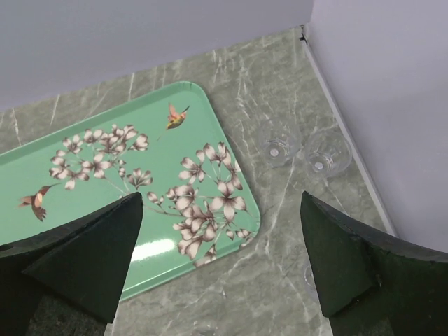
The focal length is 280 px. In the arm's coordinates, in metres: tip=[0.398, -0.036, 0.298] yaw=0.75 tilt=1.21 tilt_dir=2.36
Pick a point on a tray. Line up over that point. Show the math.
Tray: at (154, 109)
Where the gripper would land: (243, 239)
Offset right in the image ≈ -0.159 m
Offset up in the image ≈ 0.226 m
Image right, in the arm's axes = (cos(yaw), sin(yaw)) = (cos(0.75), sin(0.75)) = (0.732, 0.682)
Image up, in the arm's axes = (-sin(yaw), cos(yaw)) = (-0.682, 0.732)
Move = offset right * image right + offset up * image up = -0.159 * (0.732, 0.682) + 0.226 * (-0.682, 0.732) = (-0.271, 0.057) m
Goal = tip + move = (0.398, -0.036) + (-0.271, 0.057) = (0.127, 0.021) m
Distance to move = sqrt((-0.271)^2 + 0.057^2) = 0.277 m
Already lined up (within 0.02 m)? 0.277 >= 0.02, so no
